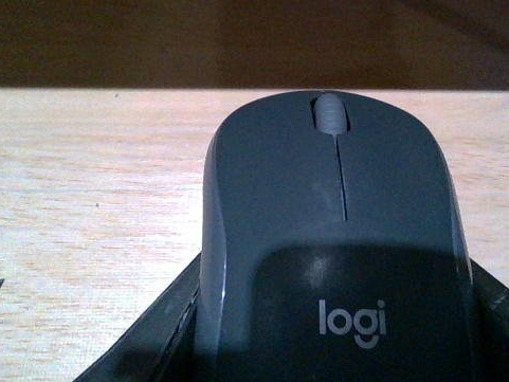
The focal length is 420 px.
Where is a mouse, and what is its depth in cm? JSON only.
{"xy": [337, 303], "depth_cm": 7.2}
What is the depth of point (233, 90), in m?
0.142
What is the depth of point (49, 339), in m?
0.100
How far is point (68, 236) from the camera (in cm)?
11.3
